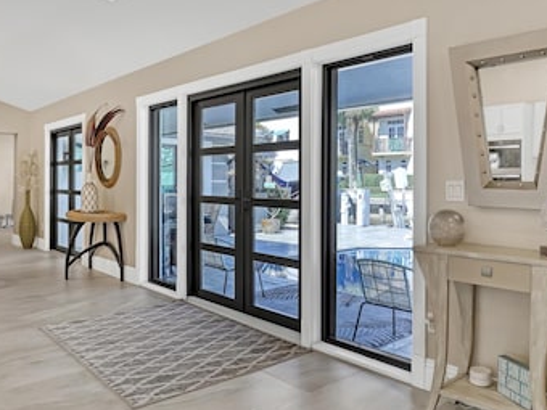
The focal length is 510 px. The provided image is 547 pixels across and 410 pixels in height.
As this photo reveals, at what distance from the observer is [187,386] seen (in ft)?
10.0

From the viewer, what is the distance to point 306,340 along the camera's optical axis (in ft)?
12.1

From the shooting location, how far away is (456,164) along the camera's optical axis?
271cm

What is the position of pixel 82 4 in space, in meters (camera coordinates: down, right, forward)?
(-1.86, -1.74, 4.76)

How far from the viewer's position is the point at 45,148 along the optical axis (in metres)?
8.62

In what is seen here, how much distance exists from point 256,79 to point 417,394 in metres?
2.66

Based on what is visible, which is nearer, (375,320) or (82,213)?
(375,320)

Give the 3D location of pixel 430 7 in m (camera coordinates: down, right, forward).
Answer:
(-1.13, 0.90, 2.79)

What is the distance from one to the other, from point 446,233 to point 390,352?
114 cm

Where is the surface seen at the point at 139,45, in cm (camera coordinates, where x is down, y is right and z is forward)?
(-162, -135, 521)

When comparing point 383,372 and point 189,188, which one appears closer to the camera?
point 383,372

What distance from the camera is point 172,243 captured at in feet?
18.8

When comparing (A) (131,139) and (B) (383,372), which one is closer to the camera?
(B) (383,372)

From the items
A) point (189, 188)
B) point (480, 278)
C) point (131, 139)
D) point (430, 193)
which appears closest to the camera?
point (480, 278)

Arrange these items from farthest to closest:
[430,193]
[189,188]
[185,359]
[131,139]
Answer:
1. [131,139]
2. [189,188]
3. [185,359]
4. [430,193]

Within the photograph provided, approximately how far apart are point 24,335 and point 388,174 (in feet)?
9.92

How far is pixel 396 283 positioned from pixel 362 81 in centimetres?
150

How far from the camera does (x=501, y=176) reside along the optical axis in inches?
99.3

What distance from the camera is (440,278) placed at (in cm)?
251

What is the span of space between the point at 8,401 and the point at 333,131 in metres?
2.53

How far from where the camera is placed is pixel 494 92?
2537mm

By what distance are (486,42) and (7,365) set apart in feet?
11.5

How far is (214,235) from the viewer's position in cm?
491
